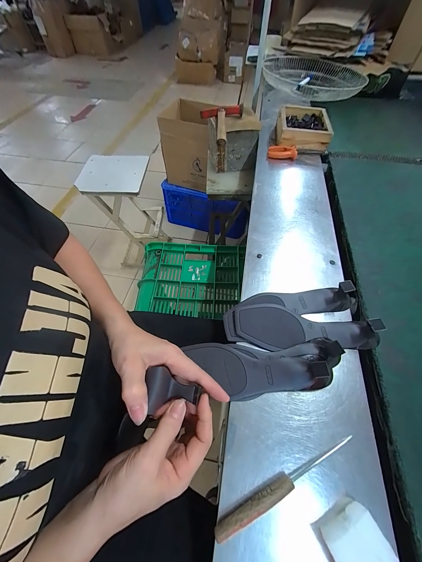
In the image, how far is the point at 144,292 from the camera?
71.2cm

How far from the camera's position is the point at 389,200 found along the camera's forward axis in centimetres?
57.3

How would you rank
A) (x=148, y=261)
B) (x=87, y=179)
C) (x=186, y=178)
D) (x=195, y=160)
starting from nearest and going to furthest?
(x=148, y=261) < (x=87, y=179) < (x=195, y=160) < (x=186, y=178)

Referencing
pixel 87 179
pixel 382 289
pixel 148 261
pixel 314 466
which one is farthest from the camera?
pixel 87 179

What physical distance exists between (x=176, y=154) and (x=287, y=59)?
0.724 meters

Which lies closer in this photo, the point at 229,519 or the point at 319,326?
the point at 229,519

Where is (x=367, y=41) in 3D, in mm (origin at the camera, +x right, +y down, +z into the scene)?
(761, -1165, 1035)

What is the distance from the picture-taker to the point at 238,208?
1141 mm

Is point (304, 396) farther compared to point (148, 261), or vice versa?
point (148, 261)

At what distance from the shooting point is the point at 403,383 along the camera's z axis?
0.343 m

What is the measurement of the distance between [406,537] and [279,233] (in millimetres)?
481

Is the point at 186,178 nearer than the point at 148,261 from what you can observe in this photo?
No

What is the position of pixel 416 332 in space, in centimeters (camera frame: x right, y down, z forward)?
(37.2, 9.3, 38.6)

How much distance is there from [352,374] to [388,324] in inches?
5.38

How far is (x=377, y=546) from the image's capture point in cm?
21.7

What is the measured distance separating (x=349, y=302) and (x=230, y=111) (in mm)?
755

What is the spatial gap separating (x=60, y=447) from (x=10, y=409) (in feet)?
0.181

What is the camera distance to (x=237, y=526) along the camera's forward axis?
0.763ft

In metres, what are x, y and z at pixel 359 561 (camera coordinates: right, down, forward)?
(0.146, 0.277, 0.210)

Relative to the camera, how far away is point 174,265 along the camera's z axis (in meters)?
0.721

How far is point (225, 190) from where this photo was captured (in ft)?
2.604

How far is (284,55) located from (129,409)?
160.9 centimetres

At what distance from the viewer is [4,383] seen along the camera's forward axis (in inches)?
5.75
